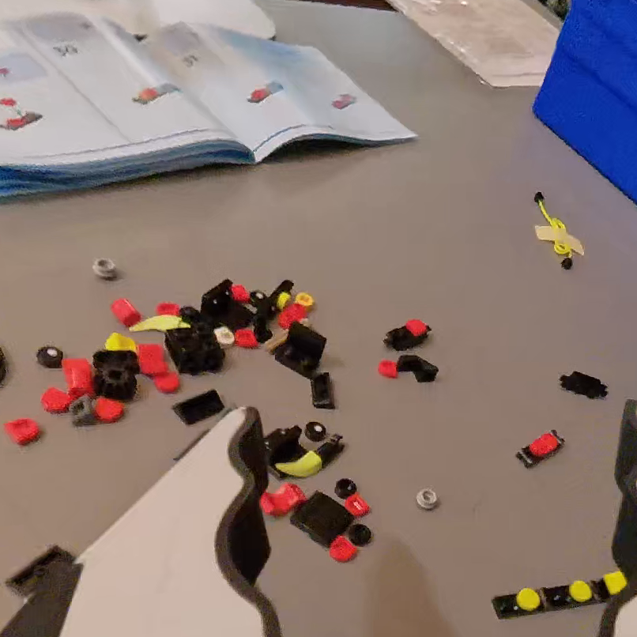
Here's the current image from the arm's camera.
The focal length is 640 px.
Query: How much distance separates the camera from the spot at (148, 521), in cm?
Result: 10.0 cm
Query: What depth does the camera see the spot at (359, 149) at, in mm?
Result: 422 mm
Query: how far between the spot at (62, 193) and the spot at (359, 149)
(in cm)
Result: 17.6 cm
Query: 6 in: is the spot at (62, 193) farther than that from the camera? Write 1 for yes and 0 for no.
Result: 1
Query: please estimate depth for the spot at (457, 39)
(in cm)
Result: 60.9 cm
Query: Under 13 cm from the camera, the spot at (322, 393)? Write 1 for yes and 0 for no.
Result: 0
